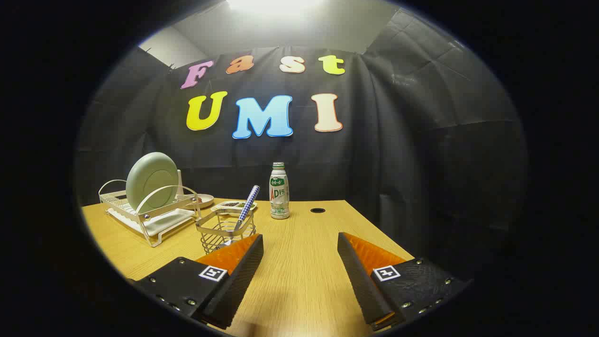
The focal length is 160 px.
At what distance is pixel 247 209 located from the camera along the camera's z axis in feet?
0.788

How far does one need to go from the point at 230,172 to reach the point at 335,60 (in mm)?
1161

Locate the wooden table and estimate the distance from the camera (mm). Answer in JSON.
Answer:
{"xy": [300, 282], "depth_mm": 160}

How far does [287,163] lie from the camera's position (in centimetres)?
82.0

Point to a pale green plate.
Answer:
(152, 180)

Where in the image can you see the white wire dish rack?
(149, 218)

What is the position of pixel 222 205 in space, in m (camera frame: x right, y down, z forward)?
(-0.295, 0.159, 0.521)

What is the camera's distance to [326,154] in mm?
823

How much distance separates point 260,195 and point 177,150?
2.246 feet

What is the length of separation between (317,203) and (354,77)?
0.970 meters

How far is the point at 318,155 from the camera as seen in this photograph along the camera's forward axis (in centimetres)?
82.3

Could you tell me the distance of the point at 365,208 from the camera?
0.800 meters

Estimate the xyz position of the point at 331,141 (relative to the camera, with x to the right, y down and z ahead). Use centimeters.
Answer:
(17.4, -17.4, 82.8)

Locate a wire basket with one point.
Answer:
(226, 230)

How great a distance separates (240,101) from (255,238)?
3.111 ft

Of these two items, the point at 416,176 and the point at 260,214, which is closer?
the point at 260,214

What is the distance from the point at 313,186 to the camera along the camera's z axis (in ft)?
2.665

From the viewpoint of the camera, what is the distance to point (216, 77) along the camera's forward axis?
32.89 inches

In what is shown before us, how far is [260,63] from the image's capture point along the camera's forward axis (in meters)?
0.848

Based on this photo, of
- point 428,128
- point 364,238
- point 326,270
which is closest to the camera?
point 326,270

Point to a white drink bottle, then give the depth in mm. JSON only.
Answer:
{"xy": [279, 191], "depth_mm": 447}

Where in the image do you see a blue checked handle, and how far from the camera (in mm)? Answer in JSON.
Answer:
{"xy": [247, 207], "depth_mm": 243}

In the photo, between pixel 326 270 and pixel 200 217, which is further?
pixel 200 217
